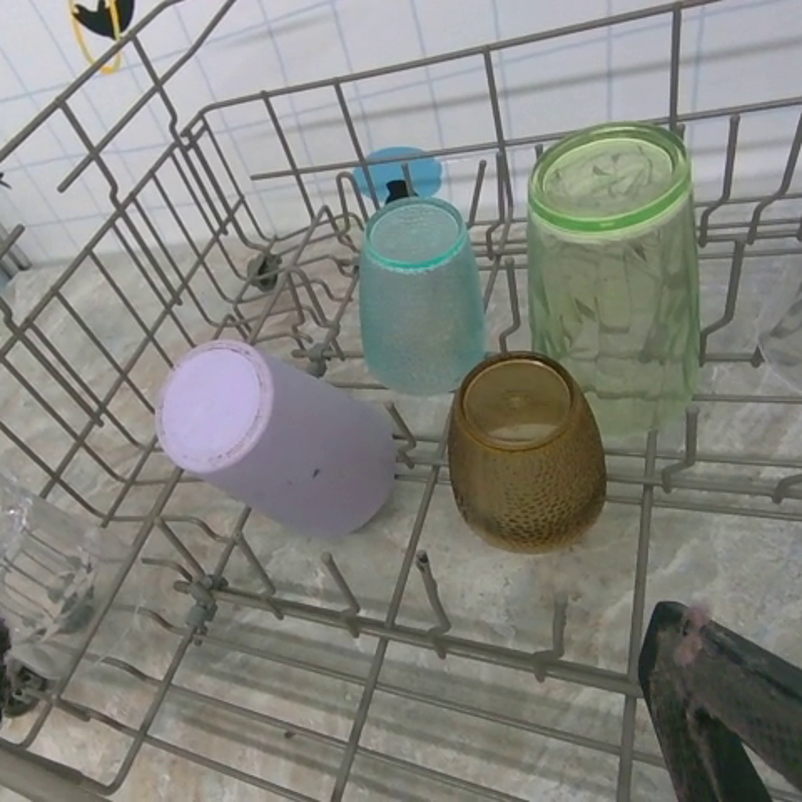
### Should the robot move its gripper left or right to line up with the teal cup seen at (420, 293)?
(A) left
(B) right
(B) right

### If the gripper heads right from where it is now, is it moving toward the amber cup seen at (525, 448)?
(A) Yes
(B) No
(A) Yes

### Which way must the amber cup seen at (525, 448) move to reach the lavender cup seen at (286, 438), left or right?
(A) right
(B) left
(B) left

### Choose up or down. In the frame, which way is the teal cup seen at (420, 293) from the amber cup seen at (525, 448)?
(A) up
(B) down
(A) up

